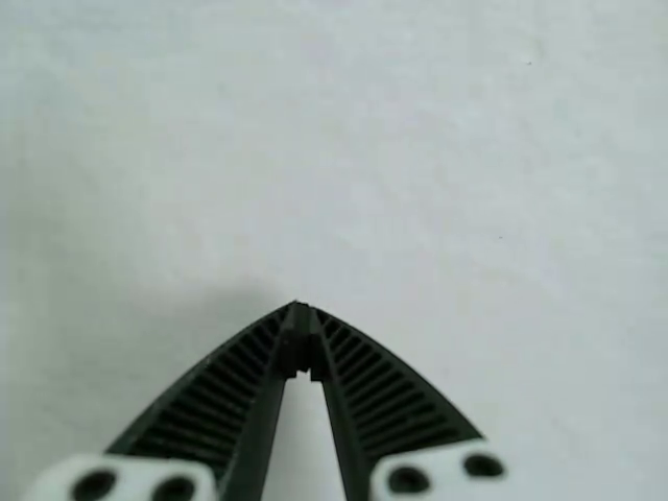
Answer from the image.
Input: Tell me how far into the scene the spot at (x=70, y=207) sits, measured from the camera. Use metres.
Output: 0.153m
Input: Find the distance between the spot at (x=537, y=437) and the camera. Use metres.
Output: 0.136m
Input: Let me know the depth of the spot at (x=56, y=277). Use metres.
Output: 0.149m
Input: What's the spatial distance between the spot at (x=585, y=294) and the spot at (x=70, y=207) in metres?
Output: 0.164m
Input: Find the depth of the spot at (x=222, y=192). Use metres.
Output: 0.152m
Input: does the spot at (x=25, y=293) exceed 0.09m in distance from the camera
Output: yep
Input: Guess how far the spot at (x=585, y=294) is from the lens. Use metres.
Output: 0.144m
Input: Tell me how far it is between the spot at (x=222, y=192) and the spot at (x=56, y=277). Use metres.
Output: 0.058m
